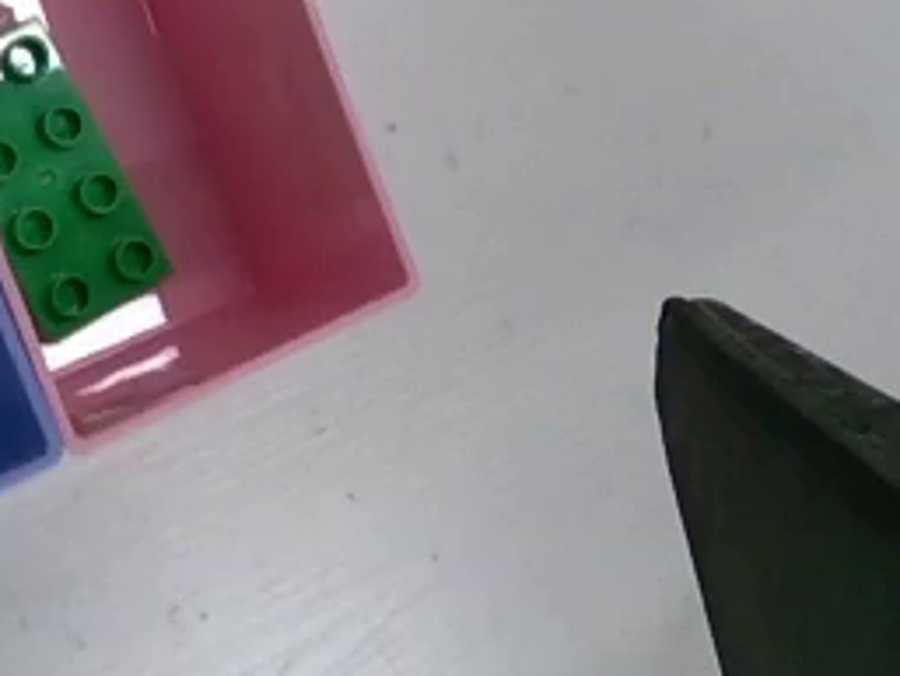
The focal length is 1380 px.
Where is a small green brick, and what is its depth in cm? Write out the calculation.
Position in the image: (78, 232)
Opposite edges: (3, 65), (109, 309)
Apparent size = √((109 − 3)² + (309 − 65)²) = 266 px
Physical size ≈ 5.6 cm
Depth = focal length × physical size ÷ apparent size = 1380 × 5.6 ÷ 266 = 29.1 cm
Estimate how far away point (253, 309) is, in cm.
29.9
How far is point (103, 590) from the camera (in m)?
0.30
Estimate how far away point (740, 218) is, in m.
0.39
